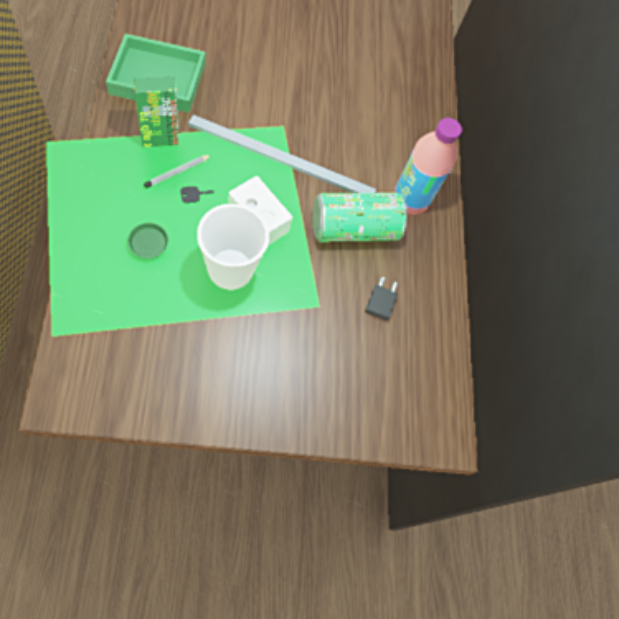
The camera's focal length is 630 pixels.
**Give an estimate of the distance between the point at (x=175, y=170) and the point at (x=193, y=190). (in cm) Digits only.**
4.0

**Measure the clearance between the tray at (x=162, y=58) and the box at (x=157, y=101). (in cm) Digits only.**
4.1

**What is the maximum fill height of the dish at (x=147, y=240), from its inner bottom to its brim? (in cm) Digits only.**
0.8

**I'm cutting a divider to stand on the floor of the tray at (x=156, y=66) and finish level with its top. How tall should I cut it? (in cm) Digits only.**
2.1

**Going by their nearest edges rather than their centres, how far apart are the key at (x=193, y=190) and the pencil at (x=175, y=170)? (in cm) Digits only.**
2.2

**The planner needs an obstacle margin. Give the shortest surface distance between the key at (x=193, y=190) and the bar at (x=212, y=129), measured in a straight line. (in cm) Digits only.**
8.9

